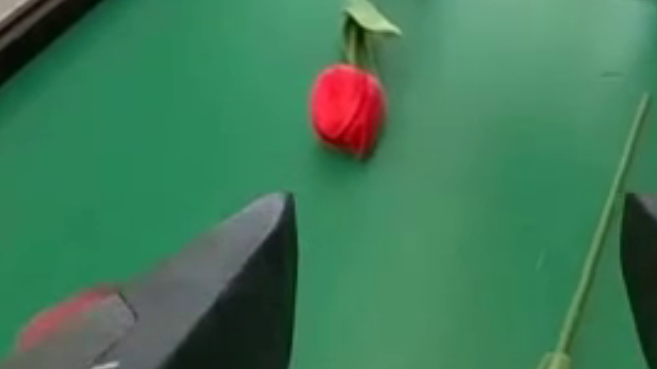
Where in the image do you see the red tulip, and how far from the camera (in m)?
[348,110], 0.389 m

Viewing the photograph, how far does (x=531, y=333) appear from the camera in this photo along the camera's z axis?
32.8cm

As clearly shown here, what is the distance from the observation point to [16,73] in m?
0.46

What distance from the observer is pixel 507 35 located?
47.5cm

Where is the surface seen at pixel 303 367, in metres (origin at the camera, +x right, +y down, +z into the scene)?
(-0.009, 0.070, 0.321)

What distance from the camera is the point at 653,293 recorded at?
9.4 centimetres

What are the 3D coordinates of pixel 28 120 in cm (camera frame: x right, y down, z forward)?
(-15.5, -3.5, 42.7)

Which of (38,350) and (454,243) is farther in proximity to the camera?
(454,243)

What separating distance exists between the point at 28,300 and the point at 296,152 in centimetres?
13.8

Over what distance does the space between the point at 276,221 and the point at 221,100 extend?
348mm

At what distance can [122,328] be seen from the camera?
71mm

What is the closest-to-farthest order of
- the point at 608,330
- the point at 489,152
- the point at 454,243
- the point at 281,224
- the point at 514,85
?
1. the point at 281,224
2. the point at 608,330
3. the point at 454,243
4. the point at 489,152
5. the point at 514,85

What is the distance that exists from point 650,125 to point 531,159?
74 mm

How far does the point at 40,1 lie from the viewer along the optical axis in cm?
47.6

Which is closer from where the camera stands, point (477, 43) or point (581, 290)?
point (581, 290)

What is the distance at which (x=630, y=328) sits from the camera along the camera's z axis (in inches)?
12.91

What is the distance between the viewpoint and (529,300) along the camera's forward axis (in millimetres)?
339

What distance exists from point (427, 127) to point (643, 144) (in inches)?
4.40
